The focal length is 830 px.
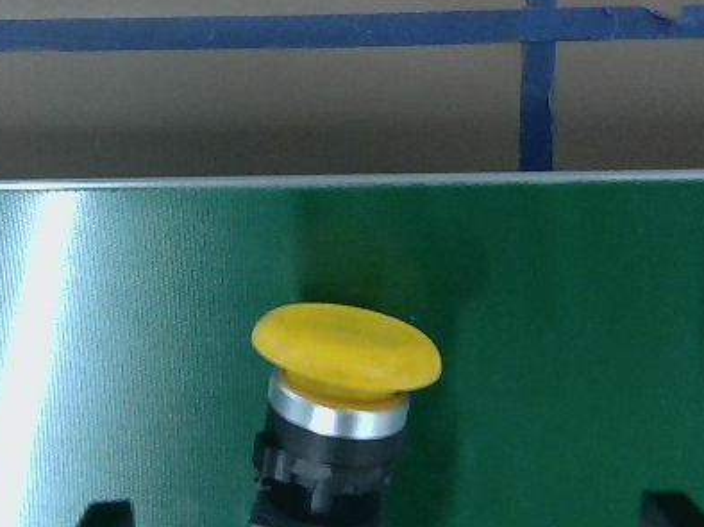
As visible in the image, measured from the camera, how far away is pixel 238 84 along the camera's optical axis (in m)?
0.25

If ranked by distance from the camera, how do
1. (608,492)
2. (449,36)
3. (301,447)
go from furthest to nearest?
(449,36) → (608,492) → (301,447)

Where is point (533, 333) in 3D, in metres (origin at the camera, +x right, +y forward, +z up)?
(0.041, 0.194, -0.016)

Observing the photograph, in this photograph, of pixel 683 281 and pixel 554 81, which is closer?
pixel 683 281

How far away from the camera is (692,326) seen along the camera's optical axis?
0.19 meters

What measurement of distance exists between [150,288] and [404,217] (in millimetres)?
62

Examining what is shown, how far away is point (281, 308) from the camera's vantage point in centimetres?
19.3

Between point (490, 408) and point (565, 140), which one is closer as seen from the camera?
point (490, 408)

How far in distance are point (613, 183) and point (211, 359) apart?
10.0 centimetres

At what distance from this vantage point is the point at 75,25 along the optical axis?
0.829 feet

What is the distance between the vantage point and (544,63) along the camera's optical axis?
25.0 centimetres

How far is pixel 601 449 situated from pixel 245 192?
0.333 feet

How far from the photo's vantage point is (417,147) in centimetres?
25.5

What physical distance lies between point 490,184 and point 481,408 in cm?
5.2

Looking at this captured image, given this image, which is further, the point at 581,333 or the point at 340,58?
the point at 340,58

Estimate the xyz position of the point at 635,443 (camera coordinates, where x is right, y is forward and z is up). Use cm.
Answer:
(6.5, 19.7, -4.1)

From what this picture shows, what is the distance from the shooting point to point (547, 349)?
19.4 cm

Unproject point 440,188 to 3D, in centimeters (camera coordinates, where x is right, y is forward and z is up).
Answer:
(2.0, 18.8, 1.7)

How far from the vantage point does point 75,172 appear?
26.0 centimetres

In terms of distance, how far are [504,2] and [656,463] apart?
137mm

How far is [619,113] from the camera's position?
252 mm

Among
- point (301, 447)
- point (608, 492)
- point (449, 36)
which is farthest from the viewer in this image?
point (449, 36)

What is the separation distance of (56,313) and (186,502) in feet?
0.18
